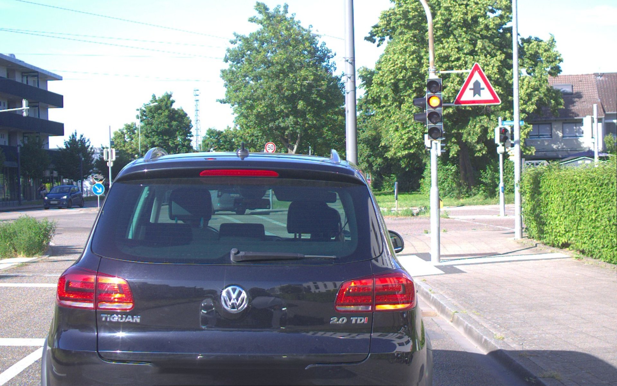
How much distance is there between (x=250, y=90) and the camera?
226 ft

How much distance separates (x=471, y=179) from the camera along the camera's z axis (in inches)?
2041

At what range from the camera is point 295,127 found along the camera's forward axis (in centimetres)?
7940

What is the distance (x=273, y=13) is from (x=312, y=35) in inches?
121

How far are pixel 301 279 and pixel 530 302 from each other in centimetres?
859

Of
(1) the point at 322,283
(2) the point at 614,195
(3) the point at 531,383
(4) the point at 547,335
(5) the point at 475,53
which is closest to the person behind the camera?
(1) the point at 322,283

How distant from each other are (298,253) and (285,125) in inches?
2540

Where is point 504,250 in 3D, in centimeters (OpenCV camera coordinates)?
(392, 120, 2181)

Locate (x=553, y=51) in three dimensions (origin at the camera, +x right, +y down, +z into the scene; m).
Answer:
(11.17, -6.16, 49.80)

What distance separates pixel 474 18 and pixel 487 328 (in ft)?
130

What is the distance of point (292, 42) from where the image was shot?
2645 inches

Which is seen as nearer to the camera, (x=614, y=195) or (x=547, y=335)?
(x=547, y=335)

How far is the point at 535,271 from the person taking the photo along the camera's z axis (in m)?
17.2

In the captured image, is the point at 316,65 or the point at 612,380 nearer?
the point at 612,380

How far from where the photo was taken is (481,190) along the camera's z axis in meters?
51.9

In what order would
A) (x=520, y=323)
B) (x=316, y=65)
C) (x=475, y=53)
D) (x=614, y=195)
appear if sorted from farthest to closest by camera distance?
1. (x=316, y=65)
2. (x=475, y=53)
3. (x=614, y=195)
4. (x=520, y=323)

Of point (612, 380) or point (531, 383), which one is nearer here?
point (612, 380)

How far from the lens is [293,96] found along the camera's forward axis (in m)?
67.4

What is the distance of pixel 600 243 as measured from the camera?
59.9ft

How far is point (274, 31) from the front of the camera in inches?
2699

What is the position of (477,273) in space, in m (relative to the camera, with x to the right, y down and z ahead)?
(2.67, 1.31, 17.22)

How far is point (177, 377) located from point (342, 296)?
0.80 m

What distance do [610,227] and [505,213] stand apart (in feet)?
75.7
